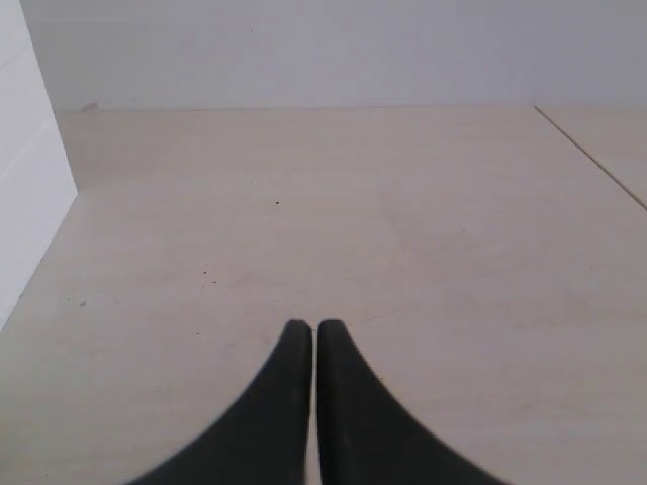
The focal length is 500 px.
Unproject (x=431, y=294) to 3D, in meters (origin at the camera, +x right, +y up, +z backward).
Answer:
(0.074, -0.051, -0.340)

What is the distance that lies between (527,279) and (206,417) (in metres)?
0.23

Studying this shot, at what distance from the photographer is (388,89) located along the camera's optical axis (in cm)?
61.3

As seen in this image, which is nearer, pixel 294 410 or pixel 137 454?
pixel 294 410

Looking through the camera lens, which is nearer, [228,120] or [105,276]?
[105,276]

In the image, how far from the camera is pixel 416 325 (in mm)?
316

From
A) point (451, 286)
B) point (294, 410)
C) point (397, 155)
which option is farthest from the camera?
point (397, 155)

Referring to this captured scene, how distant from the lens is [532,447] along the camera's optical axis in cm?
25.1

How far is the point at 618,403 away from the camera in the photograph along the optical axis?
27.2 cm

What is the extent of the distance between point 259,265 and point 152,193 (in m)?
0.15

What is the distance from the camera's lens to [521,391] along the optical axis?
27.7cm

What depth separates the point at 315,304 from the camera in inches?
13.09

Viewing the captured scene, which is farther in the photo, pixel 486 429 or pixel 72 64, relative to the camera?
pixel 72 64

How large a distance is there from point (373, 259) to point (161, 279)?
0.510ft

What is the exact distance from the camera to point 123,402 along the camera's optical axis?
0.27m

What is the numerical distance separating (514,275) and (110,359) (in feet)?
0.89

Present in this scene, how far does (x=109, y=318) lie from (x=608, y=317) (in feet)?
1.06

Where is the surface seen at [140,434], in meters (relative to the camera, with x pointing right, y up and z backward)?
(-0.092, -0.109, -0.255)

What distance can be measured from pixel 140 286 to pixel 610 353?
0.31 m

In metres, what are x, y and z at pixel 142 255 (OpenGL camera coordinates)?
(-0.138, -0.027, -0.384)

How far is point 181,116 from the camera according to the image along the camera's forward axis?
1.972ft

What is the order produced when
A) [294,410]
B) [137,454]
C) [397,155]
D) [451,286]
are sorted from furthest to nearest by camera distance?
[397,155] > [451,286] > [137,454] > [294,410]

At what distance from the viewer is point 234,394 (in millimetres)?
275
